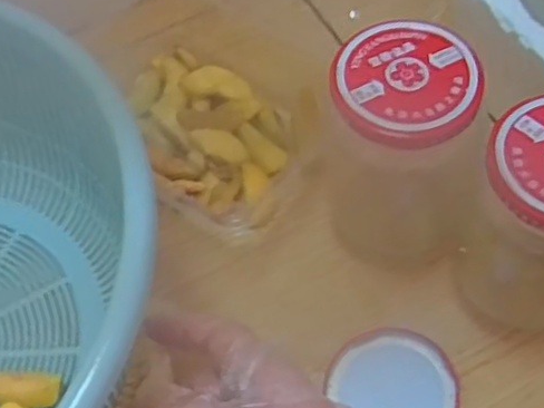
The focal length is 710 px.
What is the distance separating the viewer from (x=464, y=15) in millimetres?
443

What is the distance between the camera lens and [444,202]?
41.9cm

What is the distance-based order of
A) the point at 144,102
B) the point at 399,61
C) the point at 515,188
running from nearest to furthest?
the point at 515,188
the point at 399,61
the point at 144,102

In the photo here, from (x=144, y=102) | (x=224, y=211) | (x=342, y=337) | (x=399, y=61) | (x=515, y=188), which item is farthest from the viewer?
(x=144, y=102)

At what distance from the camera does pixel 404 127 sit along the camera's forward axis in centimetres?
32.4

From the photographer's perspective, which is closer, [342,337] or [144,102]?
[342,337]

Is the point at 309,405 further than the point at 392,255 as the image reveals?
No

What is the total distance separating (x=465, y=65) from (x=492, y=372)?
0.537 ft

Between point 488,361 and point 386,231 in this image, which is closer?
point 488,361

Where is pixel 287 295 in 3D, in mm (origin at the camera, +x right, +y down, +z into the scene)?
(9, 54, 414)

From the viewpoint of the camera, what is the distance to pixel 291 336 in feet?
1.30

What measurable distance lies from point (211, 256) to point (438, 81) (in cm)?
17.6

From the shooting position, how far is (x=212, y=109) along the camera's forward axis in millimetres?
465

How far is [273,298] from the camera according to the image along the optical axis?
0.41 metres

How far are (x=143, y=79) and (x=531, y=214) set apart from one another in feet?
0.96

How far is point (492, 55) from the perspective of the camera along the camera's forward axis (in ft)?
1.40

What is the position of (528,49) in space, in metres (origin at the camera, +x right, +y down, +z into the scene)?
(0.146, -0.087, 0.406)

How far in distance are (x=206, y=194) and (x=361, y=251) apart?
10.3 cm

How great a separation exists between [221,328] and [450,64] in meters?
0.17

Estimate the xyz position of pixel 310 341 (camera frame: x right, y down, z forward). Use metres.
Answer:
(0.022, 0.077, 0.393)

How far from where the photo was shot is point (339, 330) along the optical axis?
396 millimetres

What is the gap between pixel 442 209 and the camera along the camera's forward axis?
41.9cm

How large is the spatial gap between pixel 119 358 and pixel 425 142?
0.530 ft
